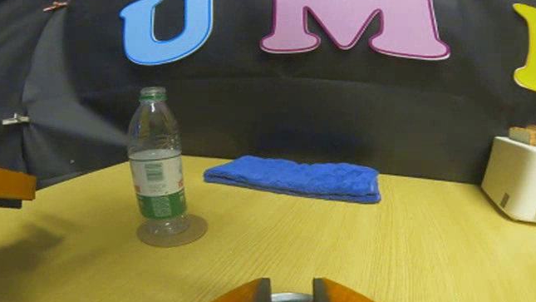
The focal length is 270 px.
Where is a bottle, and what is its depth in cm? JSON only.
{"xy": [153, 147], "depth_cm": 28.7}
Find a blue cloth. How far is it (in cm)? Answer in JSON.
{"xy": [323, 180], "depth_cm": 54.2}
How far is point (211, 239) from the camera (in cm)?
35.3
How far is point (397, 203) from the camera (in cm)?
48.1
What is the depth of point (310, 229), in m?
0.389
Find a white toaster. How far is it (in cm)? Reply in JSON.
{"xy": [518, 190], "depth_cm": 35.9}
